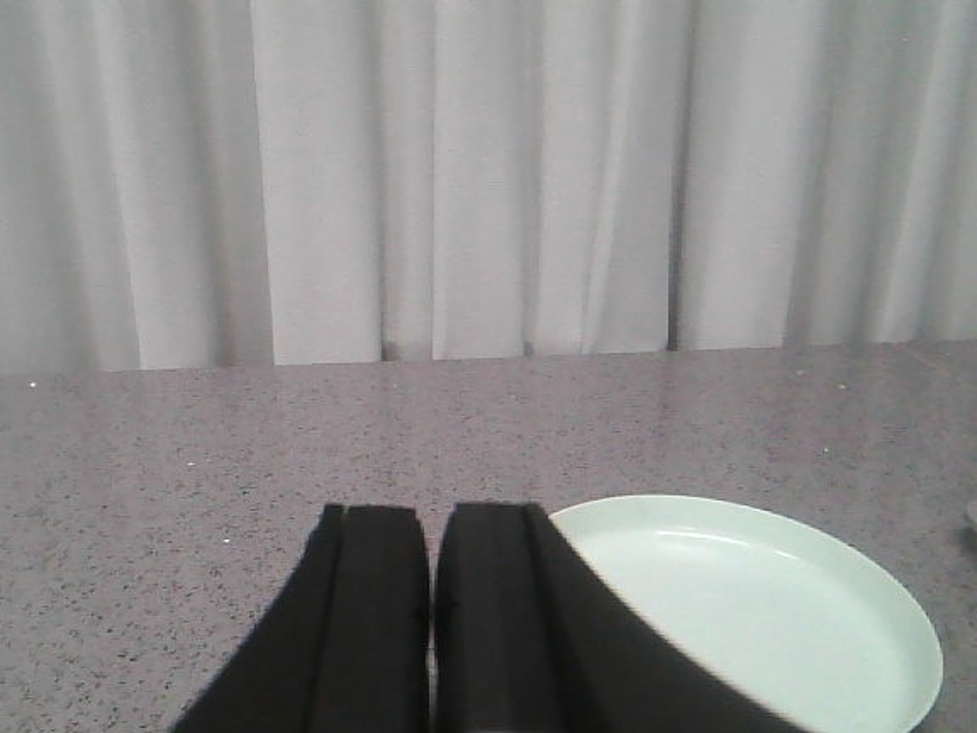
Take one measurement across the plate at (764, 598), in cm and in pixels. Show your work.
Actual size ~ 17.8 cm
Edge pixels: (605, 498), (932, 705)
Size in pixels = sqrt((932 - 605)**2 + (705 - 498)**2) = 387 px
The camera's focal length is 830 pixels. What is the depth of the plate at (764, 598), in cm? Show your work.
Distance from the camera = focal length * actual size / size in pixels = 830 * 17.8 / 387 = 38.2 cm
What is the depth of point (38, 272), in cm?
72.8
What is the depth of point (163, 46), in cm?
65.7
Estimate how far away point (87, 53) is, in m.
0.669
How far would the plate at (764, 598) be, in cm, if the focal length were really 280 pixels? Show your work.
Distance from the camera = focal length * actual size / size in pixels = 280 * 17.8 / 387 = 12.9 cm
